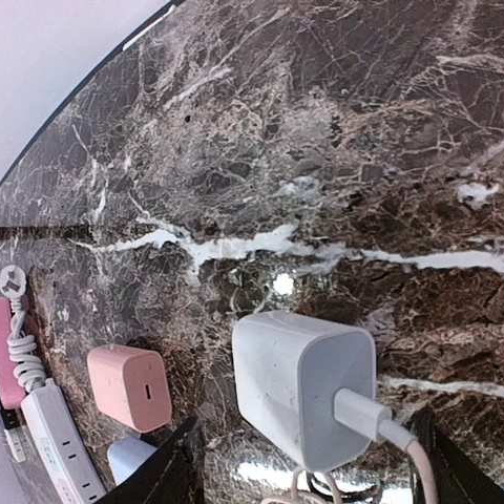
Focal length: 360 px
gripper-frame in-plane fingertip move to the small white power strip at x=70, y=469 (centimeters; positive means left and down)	20.6, 18.2
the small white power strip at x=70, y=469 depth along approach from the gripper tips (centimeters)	6.2
